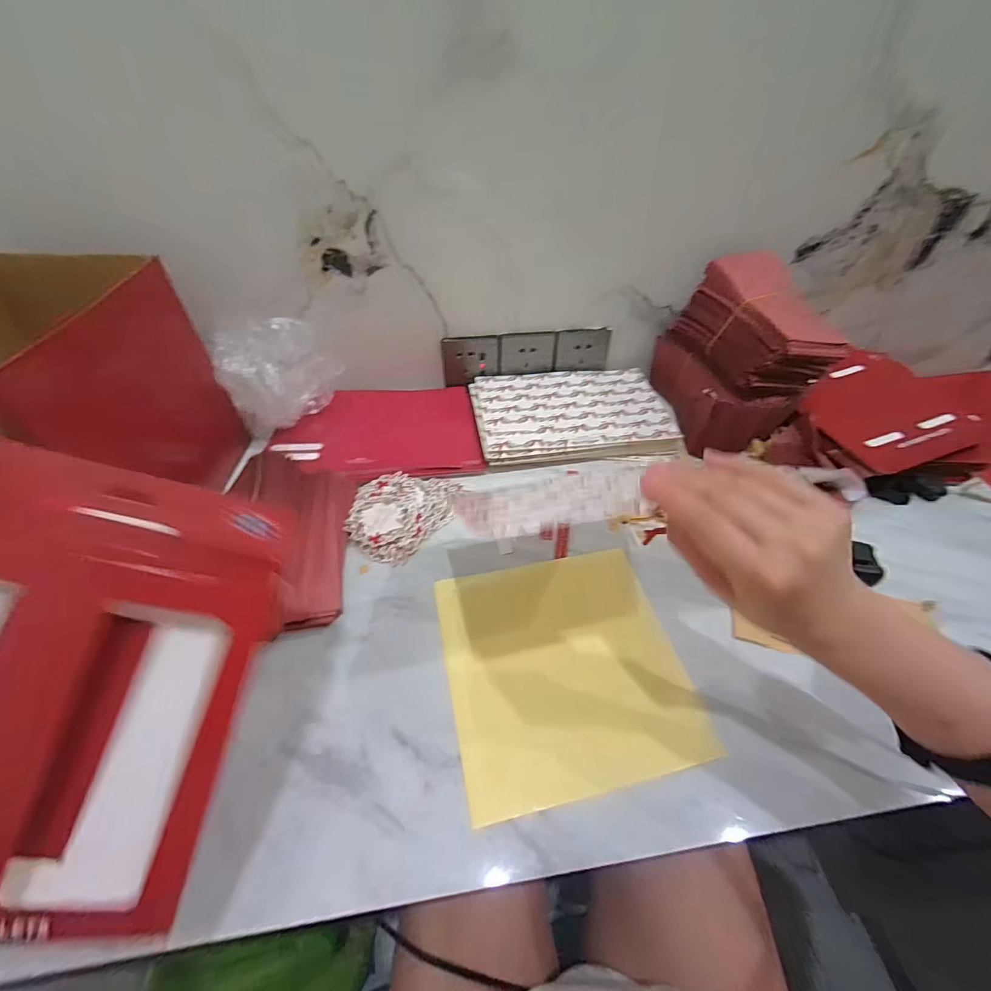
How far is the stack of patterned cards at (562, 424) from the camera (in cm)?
63.6
